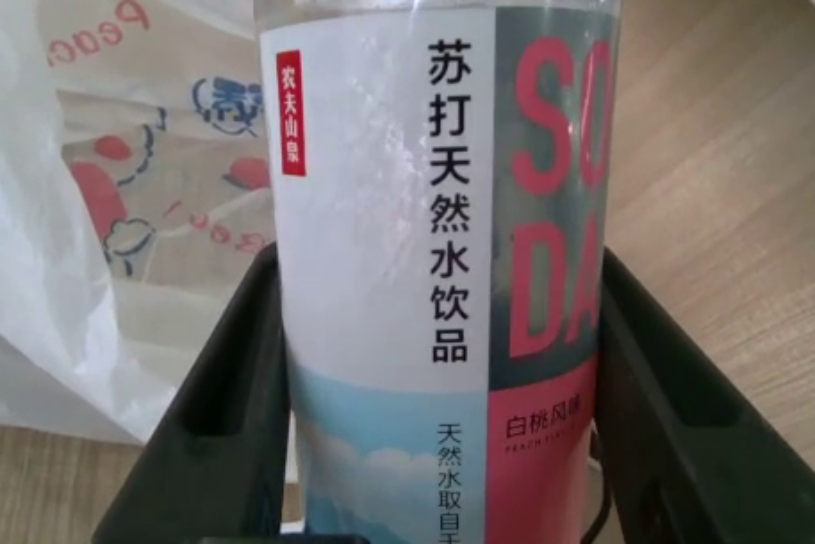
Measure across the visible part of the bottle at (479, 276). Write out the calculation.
Actual size ≈ 4.8 cm
Endpoints: (282, 276), (598, 276)
Size in pixels = 598 − 282 = 316 px
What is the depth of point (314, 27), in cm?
7.3
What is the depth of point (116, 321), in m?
0.186
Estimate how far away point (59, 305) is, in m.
0.184
